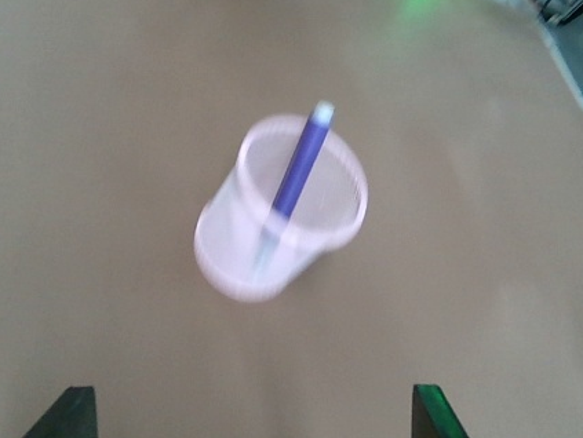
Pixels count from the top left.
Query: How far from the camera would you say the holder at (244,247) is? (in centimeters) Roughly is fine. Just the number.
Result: 34
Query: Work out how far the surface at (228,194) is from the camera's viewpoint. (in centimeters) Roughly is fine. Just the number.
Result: 33
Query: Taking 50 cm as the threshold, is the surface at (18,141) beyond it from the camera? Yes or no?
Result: No.
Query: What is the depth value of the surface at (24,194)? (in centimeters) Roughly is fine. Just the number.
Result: 35
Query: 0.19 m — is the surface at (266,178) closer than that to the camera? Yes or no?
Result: No.
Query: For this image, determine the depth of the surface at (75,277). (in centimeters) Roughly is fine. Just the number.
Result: 34
